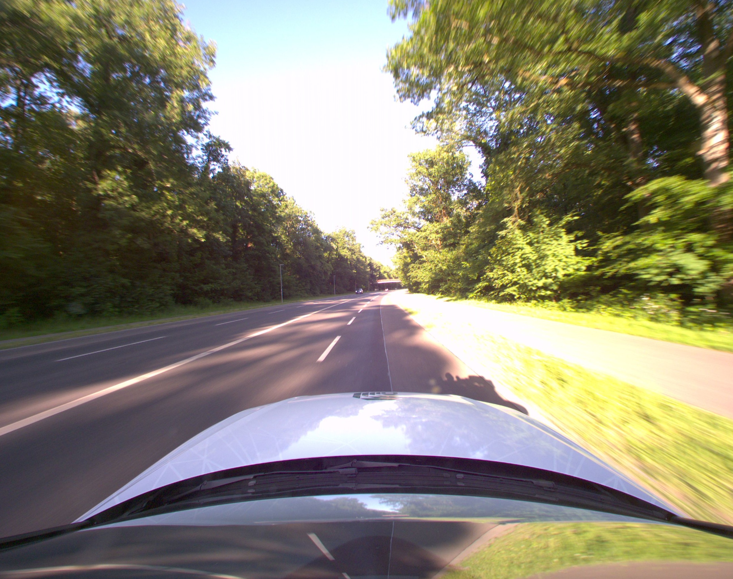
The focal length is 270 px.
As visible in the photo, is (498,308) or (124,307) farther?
(124,307)

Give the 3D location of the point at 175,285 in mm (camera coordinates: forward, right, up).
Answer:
(22059, -15807, 188)

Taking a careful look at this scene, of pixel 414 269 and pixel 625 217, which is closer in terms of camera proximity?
pixel 625 217

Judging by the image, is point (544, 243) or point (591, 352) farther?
point (544, 243)

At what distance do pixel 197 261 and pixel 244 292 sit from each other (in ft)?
32.6

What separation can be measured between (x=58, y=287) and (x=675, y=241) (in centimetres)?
2624

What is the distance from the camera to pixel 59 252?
56.0ft

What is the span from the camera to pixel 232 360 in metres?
6.07

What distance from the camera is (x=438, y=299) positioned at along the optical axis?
32.6 metres

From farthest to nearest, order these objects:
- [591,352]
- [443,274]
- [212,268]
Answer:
[443,274], [212,268], [591,352]

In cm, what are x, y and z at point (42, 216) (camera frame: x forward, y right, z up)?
(1842, -2209, 475)

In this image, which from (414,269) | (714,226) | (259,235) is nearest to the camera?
(714,226)

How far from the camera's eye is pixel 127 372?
17.1 ft

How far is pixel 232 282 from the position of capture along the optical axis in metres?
32.2

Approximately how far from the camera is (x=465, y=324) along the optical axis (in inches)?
424

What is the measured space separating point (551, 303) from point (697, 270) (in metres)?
7.13

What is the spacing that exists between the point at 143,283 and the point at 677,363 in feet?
82.4

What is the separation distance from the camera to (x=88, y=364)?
593cm

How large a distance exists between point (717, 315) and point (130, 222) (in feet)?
81.7

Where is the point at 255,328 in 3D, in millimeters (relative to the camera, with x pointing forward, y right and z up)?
(11174, -4716, -1641)

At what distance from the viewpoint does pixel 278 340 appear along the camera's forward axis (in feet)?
27.7

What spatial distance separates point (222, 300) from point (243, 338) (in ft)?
78.9

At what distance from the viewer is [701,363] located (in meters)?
4.81
